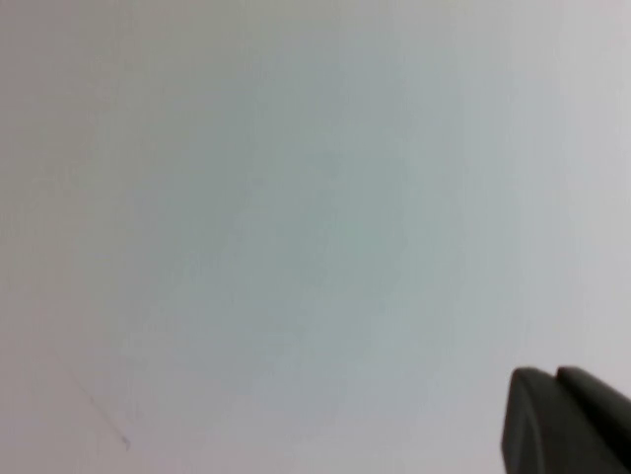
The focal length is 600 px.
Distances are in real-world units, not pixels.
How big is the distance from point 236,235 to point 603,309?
0.227 m

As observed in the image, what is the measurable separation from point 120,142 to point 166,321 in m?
0.108

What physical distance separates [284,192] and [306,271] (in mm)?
49

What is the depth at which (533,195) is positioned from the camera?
36.2cm

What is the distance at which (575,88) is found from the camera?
36.2 centimetres

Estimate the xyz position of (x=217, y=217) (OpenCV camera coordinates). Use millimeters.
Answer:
(-57, -19, 354)

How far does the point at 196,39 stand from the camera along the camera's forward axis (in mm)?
350

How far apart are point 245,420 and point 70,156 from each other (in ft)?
0.609

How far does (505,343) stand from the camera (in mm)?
364

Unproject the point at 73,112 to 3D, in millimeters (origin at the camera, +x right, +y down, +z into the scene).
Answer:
(-139, -80, 349)

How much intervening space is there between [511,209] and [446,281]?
0.058 metres

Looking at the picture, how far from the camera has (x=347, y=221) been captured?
35.6 centimetres

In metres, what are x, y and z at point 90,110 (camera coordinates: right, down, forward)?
(-0.129, -0.081, 0.349)

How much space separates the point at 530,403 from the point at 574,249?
290mm

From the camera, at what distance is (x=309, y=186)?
0.354 meters

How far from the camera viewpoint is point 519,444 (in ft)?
0.357

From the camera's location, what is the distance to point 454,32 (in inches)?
14.03

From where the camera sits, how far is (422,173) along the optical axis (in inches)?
14.07
